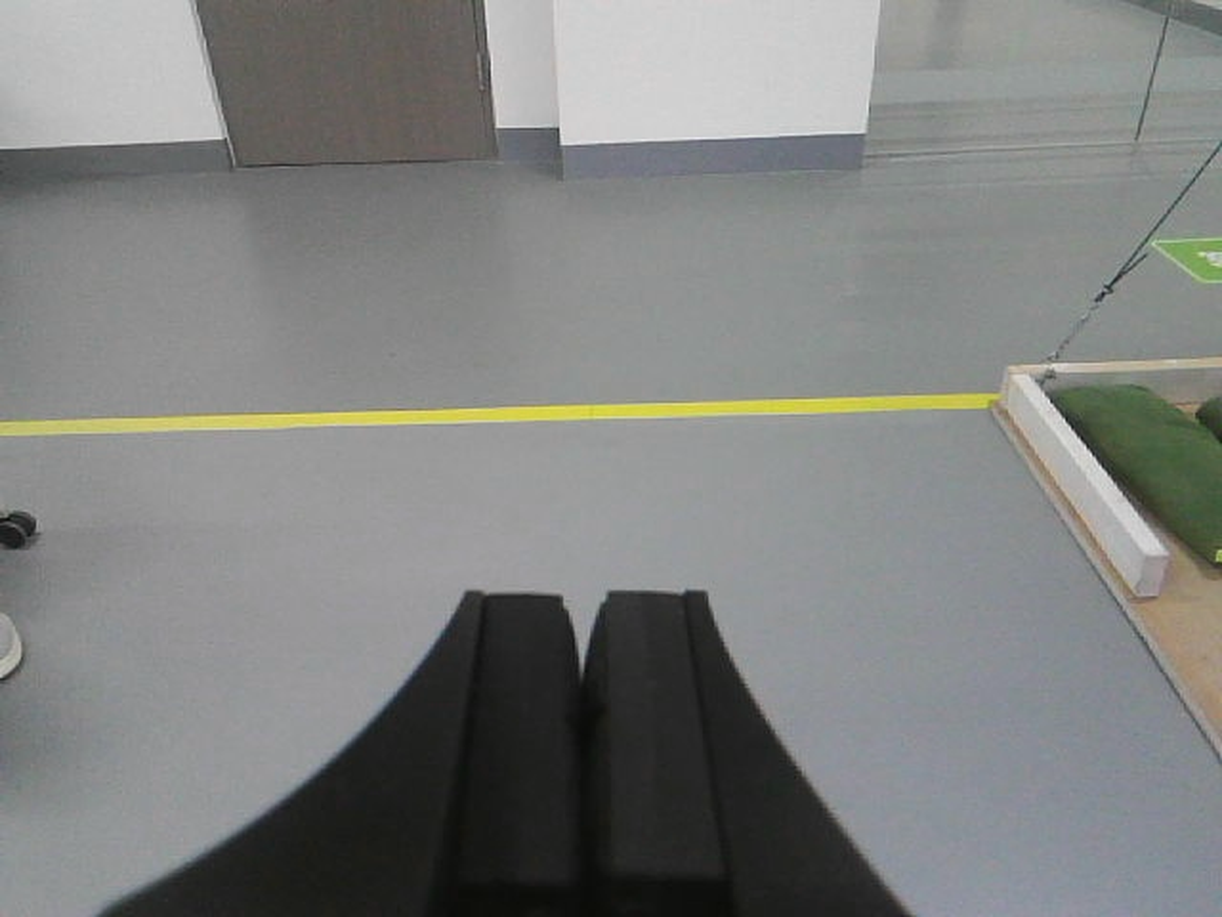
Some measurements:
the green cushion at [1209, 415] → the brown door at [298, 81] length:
108 inches
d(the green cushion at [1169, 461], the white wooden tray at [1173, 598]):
10 inches
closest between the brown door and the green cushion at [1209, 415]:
The green cushion
